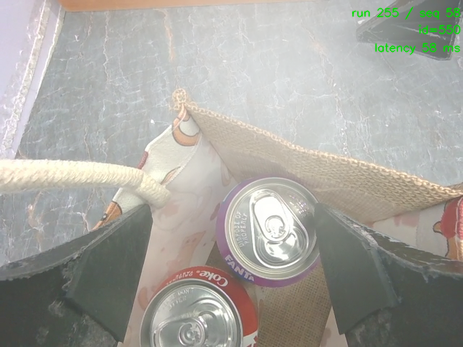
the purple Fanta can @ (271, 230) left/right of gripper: right
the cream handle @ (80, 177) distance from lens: 0.098 metres
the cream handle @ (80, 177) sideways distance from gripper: 0.052 metres to the left
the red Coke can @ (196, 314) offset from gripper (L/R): 0.018 metres to the left
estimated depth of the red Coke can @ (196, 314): 0.144 metres
